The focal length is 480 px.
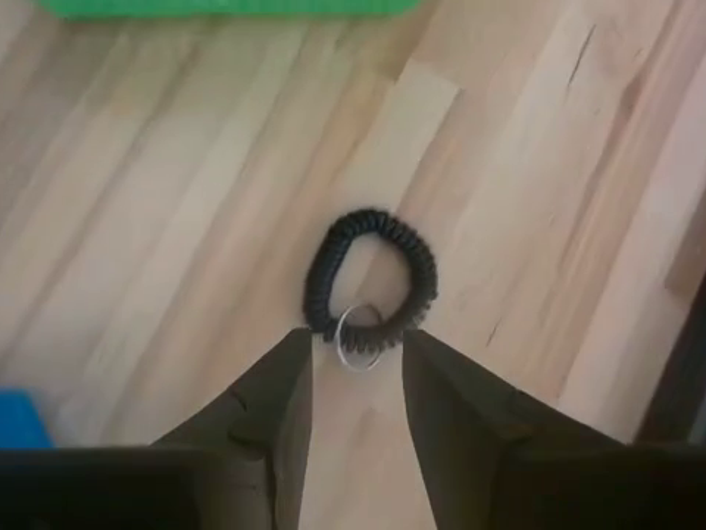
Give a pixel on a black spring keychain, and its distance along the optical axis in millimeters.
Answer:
[368,277], 176 millimeters

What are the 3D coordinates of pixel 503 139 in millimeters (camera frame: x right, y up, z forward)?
(59, 50, 193)

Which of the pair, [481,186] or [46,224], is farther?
[481,186]

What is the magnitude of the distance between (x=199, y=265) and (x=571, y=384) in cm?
15.3

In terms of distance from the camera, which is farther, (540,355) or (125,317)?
(540,355)

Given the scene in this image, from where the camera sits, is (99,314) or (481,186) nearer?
(99,314)

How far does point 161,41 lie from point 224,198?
5.8 centimetres

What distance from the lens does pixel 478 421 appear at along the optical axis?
0.068m

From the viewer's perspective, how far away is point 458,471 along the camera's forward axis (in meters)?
0.076

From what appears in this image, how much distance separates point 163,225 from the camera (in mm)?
159

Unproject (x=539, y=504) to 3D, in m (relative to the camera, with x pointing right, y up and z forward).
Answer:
(0.021, -0.027, 0.055)

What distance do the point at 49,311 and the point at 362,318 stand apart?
0.349 feet

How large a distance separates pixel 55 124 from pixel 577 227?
19.9cm

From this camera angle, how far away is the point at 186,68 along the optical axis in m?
0.162

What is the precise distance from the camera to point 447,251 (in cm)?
18.5

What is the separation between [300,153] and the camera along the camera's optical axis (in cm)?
17.1

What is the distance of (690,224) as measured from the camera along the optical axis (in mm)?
214

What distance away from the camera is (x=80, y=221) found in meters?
0.152
